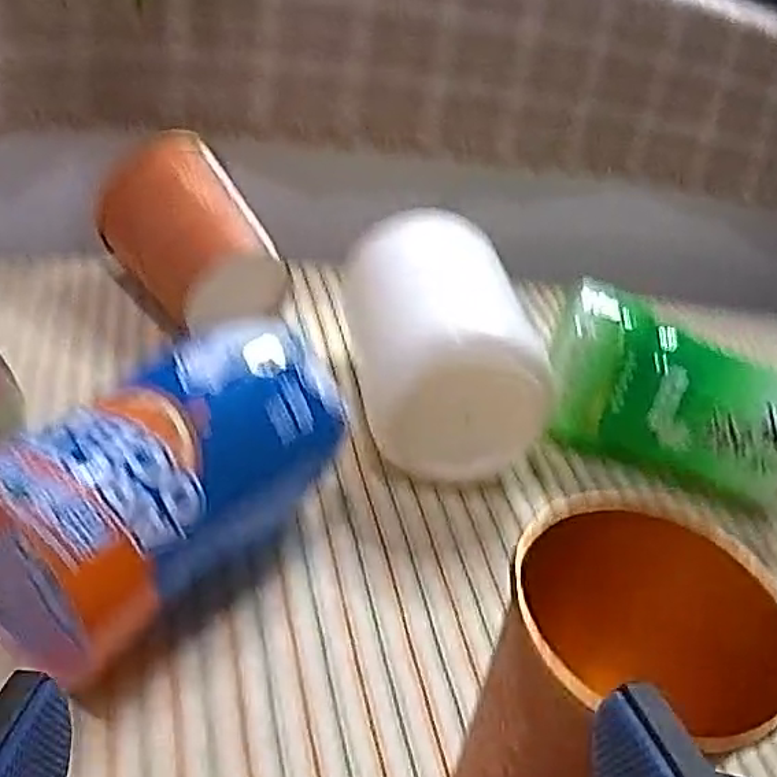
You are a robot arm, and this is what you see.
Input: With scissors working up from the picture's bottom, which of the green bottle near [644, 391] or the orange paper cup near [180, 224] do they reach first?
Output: the green bottle
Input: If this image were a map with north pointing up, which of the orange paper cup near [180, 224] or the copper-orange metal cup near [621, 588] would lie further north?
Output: the orange paper cup
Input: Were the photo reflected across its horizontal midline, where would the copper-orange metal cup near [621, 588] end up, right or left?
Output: right
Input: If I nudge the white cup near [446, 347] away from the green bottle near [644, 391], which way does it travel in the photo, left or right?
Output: left
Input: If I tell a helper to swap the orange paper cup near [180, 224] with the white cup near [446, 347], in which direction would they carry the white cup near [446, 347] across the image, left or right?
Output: left
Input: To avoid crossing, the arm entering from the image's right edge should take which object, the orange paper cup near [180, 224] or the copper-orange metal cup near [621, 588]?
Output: the copper-orange metal cup
